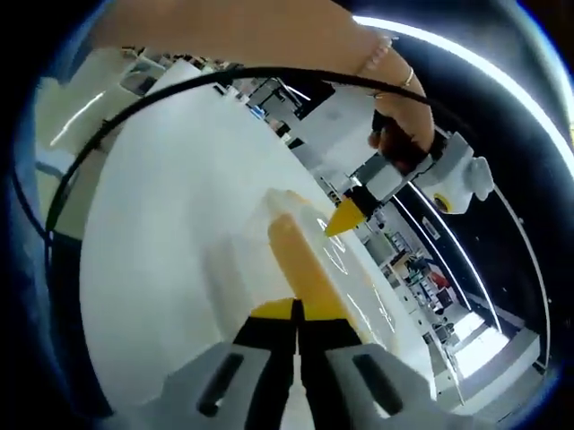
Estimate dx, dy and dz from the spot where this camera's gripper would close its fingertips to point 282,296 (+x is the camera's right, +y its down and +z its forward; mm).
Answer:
(-30, 37, 80)

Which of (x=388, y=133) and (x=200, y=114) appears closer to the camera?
(x=388, y=133)

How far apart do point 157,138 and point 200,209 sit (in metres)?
0.138

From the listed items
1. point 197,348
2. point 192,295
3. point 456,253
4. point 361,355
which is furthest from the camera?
point 456,253

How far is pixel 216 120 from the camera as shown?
485 mm

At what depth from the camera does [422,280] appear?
418.2cm

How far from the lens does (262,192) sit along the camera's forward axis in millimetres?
389

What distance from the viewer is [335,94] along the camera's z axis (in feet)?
10.244

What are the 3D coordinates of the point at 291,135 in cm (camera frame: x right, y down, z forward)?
(-11.8, -157.7, 340.7)

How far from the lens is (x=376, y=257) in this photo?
2113mm

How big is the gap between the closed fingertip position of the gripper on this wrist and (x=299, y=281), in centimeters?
1.4

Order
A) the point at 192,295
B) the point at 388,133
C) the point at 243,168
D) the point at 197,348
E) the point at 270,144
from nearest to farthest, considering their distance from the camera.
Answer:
the point at 197,348, the point at 192,295, the point at 388,133, the point at 243,168, the point at 270,144

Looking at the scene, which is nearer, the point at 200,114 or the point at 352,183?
the point at 200,114

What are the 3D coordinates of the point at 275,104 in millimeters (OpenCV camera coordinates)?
(-583, -2965, 4290)

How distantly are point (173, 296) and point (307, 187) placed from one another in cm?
83.2

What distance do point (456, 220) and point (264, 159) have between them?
4.607m

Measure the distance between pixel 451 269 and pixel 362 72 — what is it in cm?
556.3

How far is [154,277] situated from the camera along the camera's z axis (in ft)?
0.332

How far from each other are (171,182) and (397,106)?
0.245m

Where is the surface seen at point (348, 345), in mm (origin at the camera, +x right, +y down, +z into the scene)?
(21, 53, 63)

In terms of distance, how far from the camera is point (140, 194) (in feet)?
0.425

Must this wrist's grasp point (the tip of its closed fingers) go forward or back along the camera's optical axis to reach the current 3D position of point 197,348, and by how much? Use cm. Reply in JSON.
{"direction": "back", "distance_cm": 3.7}

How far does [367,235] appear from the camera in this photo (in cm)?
239.0

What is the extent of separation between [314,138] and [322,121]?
1.312 feet

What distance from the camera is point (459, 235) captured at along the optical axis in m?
3.279

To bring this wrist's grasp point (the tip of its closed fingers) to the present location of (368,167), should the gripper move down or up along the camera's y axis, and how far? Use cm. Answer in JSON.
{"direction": "up", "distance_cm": 10.0}

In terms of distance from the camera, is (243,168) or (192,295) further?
(243,168)
